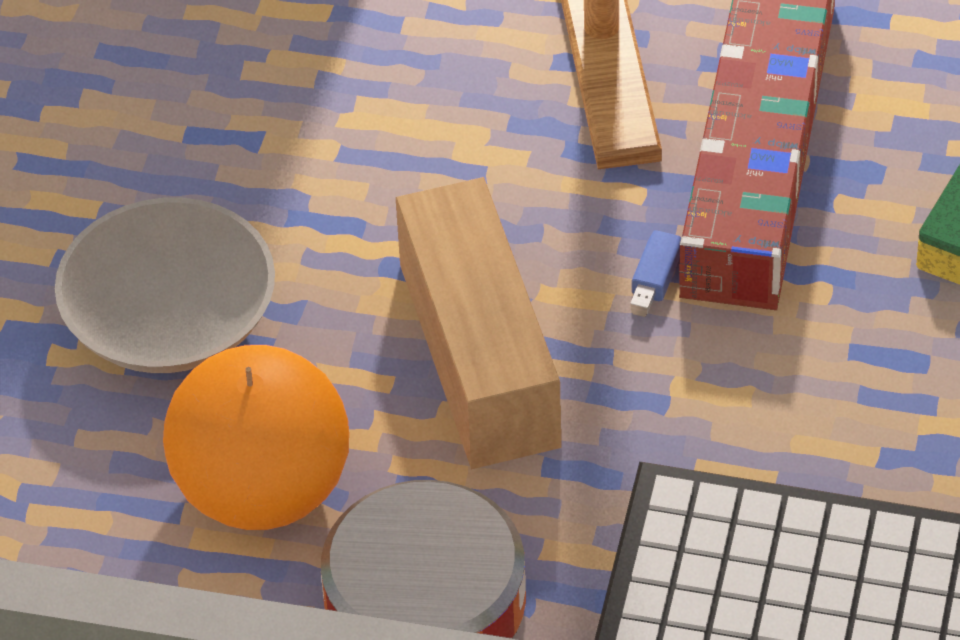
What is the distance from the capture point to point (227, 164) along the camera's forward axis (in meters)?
1.806

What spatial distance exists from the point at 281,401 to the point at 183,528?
8.6 centimetres

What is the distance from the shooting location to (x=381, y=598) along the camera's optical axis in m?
1.605

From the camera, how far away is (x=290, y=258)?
1769 mm

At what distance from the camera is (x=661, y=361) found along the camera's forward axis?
172.4 centimetres

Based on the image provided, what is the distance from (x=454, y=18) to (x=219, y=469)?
1.080 ft

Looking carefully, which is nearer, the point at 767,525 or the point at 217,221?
the point at 767,525

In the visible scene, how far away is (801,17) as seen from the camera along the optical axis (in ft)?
5.912

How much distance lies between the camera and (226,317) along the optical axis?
1.742 m

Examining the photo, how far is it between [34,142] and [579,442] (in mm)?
310

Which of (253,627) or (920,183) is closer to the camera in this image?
(253,627)

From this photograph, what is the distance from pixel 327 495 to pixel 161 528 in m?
0.077

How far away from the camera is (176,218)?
1.757m

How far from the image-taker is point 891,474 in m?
1.681

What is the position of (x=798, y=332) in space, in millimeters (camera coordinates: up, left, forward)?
(-6, -142, 1733)

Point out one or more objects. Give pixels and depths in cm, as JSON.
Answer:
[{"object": "block", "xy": [479, 323], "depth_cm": 167.9}, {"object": "bowl", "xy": [165, 284], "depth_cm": 175.6}]

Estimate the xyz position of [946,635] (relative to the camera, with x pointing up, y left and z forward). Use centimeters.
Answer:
(-13.0, -19.3, 161.0)

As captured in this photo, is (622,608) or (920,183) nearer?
(622,608)
